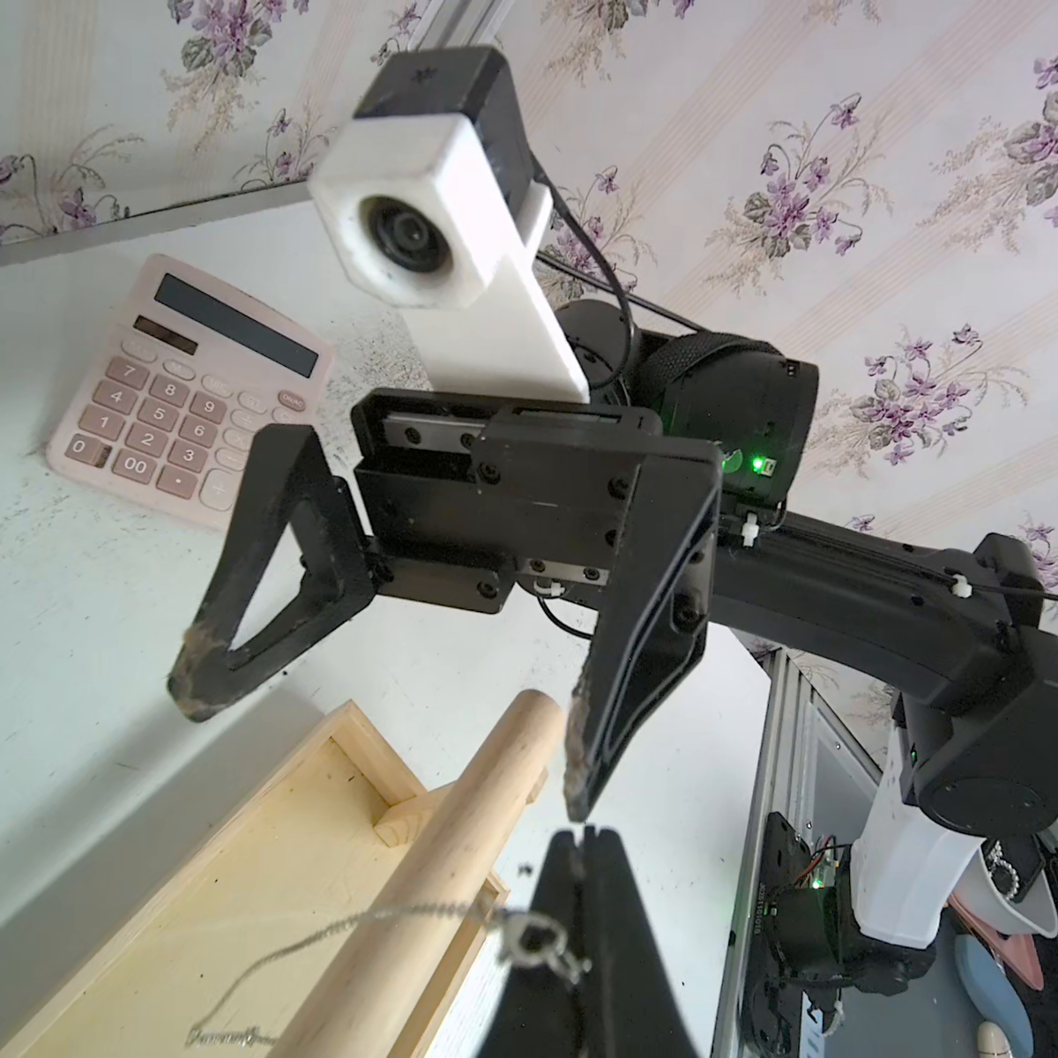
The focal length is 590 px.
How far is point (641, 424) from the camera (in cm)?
16.9
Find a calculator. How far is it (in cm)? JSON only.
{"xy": [207, 365], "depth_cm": 38.2}
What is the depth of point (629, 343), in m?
0.246
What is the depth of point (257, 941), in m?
0.301
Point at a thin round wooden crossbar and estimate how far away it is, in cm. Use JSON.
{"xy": [354, 1011], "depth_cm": 11.1}
